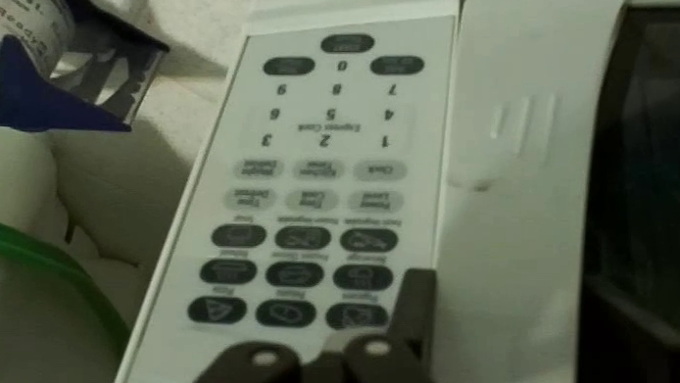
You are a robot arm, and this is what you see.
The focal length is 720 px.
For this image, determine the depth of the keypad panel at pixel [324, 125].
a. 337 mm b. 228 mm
b. 228 mm
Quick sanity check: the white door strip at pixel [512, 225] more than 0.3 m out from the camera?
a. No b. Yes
a. No
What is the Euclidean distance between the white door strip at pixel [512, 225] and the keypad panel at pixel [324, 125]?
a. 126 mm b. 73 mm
b. 73 mm
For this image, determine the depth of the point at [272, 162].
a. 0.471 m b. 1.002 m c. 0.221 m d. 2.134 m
c. 0.221 m
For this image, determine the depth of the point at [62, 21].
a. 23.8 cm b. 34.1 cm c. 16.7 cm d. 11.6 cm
b. 34.1 cm
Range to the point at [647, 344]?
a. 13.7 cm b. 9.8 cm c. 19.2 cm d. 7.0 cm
a. 13.7 cm
